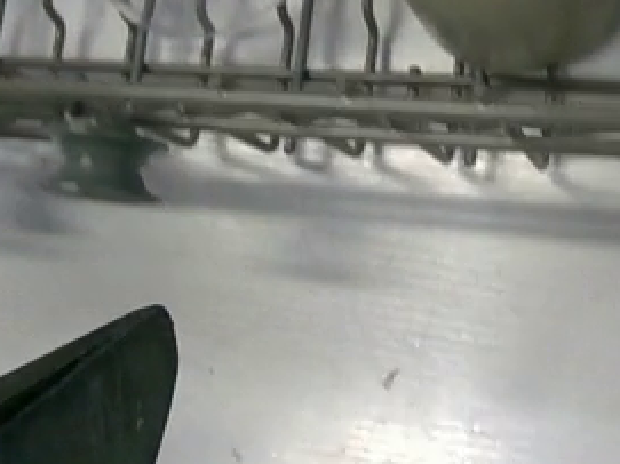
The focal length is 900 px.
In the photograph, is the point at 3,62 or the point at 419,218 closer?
the point at 419,218

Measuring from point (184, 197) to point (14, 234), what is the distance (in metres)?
0.07

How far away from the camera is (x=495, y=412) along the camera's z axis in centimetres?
26.6

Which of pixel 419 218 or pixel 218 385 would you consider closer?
pixel 419 218

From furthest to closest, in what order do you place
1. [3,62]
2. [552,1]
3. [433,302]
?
1. [3,62]
2. [433,302]
3. [552,1]

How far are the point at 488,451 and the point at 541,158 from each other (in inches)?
3.52

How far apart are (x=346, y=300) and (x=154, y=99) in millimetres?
104

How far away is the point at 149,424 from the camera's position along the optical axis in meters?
0.14

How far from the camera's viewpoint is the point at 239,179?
12.12 inches

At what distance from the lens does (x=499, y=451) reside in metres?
0.27

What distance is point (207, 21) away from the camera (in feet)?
1.01

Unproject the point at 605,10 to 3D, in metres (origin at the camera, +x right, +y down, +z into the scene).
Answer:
(0.080, -0.060, 0.234)

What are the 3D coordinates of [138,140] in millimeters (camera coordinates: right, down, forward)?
(-41, -22, 227)

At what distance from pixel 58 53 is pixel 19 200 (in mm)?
55

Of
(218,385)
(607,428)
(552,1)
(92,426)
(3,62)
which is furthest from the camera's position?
(3,62)

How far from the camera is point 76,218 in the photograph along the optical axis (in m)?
0.33

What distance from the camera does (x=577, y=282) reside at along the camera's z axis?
259 mm

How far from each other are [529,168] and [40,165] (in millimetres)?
178

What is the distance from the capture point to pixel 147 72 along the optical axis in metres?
0.32

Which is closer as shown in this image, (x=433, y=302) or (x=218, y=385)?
(x=433, y=302)

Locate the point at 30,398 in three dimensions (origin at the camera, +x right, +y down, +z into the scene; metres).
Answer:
(-0.032, 0.019, 0.110)

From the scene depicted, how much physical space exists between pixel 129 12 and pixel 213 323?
4.36 inches

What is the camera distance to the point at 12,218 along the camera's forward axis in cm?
34.4
